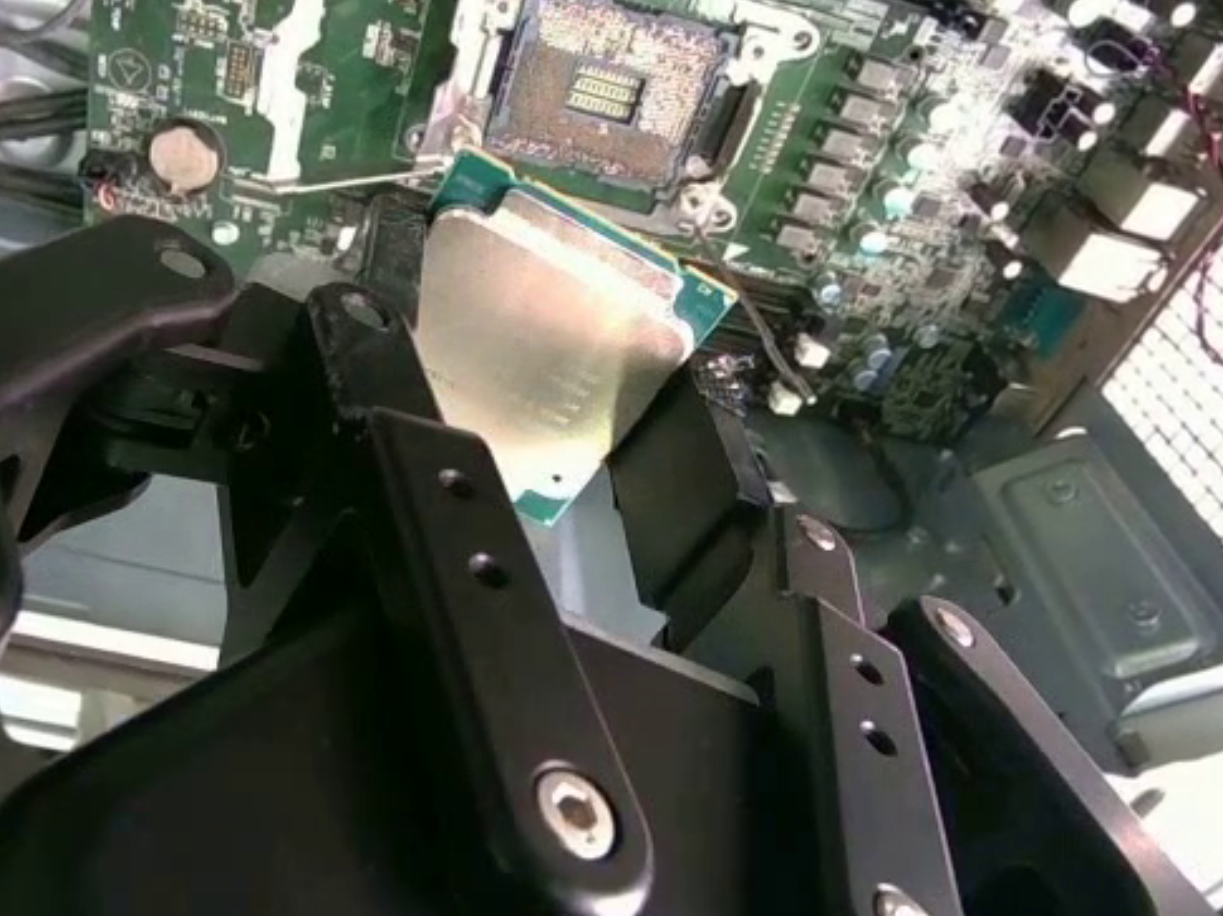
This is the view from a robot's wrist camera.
Before I pick it up, is the chip at pixel (611, 84) wider than 9.3 cm?
no
How much distance separates the camera from the chip at pixel (611, 84)? Give it in cm.
~27.9 cm
